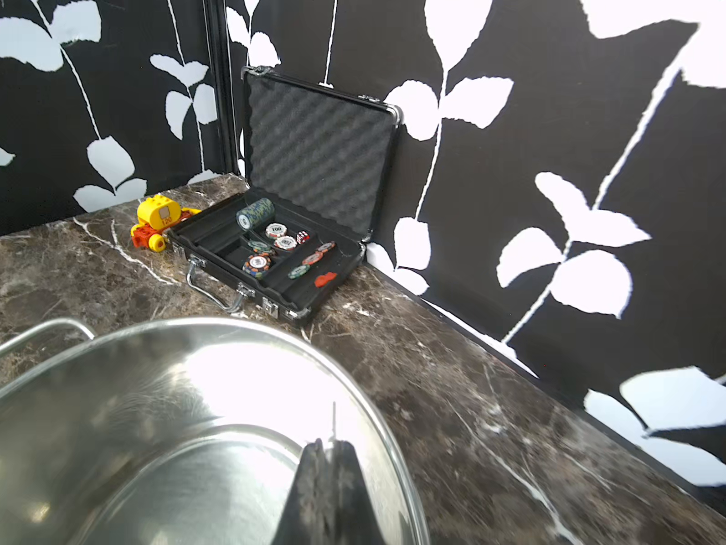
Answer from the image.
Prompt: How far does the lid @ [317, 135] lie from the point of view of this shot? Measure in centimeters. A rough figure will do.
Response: Roughly 52 cm.

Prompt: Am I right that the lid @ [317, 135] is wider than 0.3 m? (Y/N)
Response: N

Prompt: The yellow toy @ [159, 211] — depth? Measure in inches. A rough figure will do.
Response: I'd estimate 21 in.

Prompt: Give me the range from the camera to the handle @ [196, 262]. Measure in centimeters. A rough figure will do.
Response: Estimated at 48 cm.

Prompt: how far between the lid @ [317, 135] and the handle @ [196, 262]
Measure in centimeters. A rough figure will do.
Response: I get 28 cm.

